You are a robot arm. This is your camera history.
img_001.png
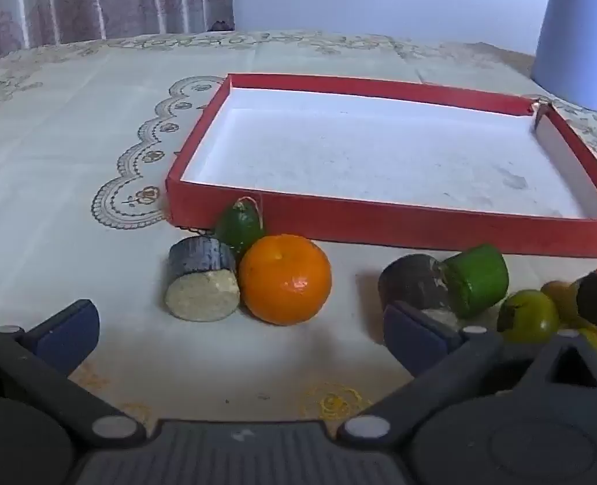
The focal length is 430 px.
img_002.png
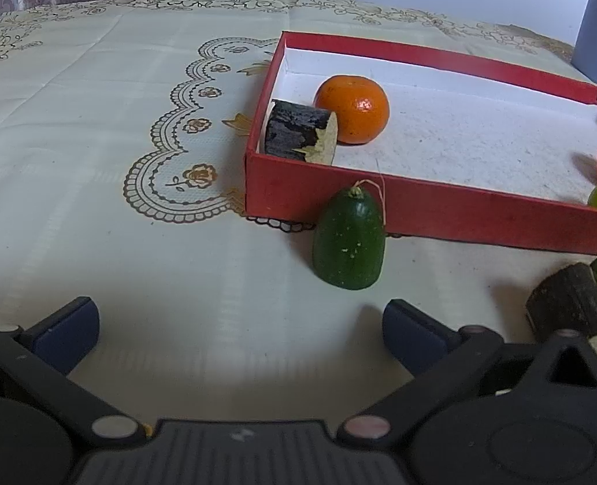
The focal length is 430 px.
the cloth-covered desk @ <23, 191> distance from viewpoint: 7.7 inches
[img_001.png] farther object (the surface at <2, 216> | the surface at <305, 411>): the surface at <2, 216>
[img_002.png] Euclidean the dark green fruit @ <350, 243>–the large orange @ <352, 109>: 4.0 inches
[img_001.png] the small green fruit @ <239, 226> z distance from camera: 8.6 inches
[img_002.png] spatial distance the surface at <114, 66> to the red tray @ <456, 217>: 11.9 inches
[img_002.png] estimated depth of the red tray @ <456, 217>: 7.3 inches
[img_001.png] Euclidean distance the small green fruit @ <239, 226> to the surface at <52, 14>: 36.3 inches
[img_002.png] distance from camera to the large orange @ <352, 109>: 9.0 inches
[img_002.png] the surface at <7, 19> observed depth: 17.7 inches
